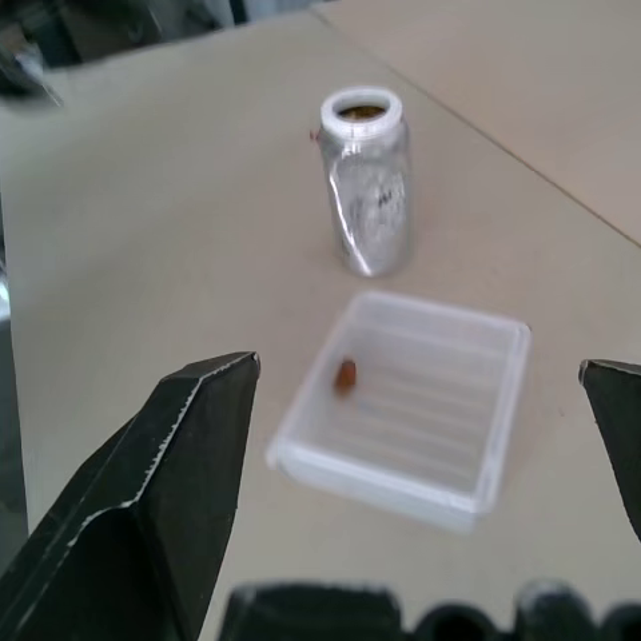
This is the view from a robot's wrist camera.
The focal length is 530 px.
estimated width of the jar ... 2.0 inches
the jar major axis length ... 4.6 inches
